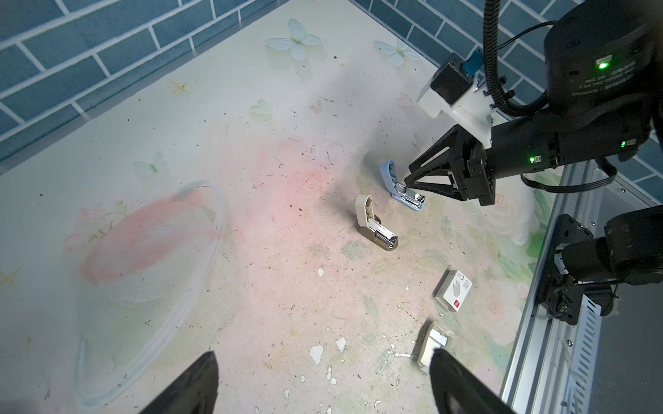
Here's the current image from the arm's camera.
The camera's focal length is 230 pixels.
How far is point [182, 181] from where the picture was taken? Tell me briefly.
Approximately 34.6 centimetres.
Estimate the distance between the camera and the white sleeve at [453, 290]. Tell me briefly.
About 35.4 centimetres.
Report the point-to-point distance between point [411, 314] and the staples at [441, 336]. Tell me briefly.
I get 5.3 centimetres.
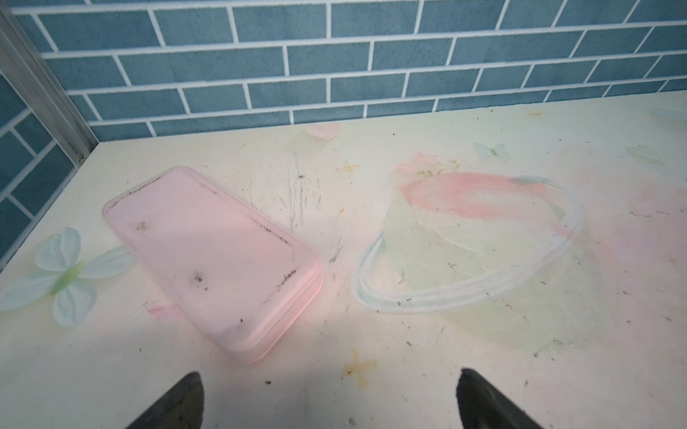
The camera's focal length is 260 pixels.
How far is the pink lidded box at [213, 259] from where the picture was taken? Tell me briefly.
Approximately 19.0 centimetres.
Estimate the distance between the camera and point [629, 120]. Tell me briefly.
About 43.4 centimetres.
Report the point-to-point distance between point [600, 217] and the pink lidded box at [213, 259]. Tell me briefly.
I get 37.5 centimetres.
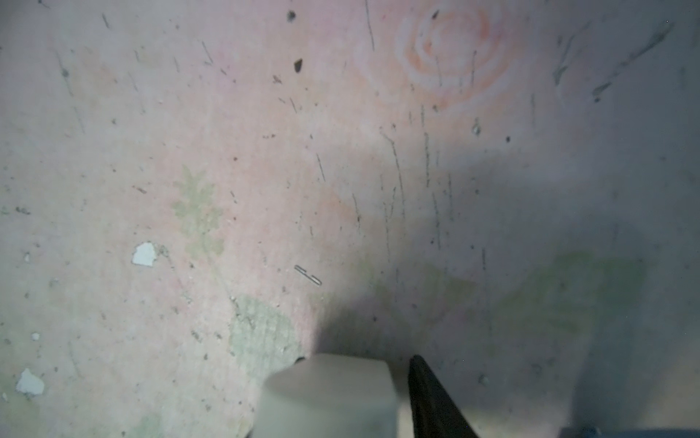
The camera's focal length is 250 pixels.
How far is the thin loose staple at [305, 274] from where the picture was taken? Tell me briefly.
Approximately 9.8 centimetres.
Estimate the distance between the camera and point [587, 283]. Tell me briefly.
About 8.7 centimetres.
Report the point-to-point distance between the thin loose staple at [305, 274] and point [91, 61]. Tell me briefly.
I get 11.5 centimetres.
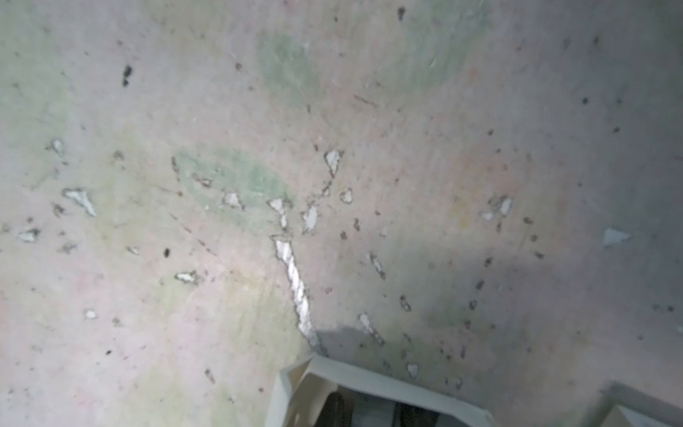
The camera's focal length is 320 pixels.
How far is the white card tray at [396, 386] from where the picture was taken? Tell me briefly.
Approximately 9.0 centimetres.
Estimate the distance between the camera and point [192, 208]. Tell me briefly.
About 9.5 centimetres.
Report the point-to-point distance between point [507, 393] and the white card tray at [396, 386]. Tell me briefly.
I get 3.3 centimetres.
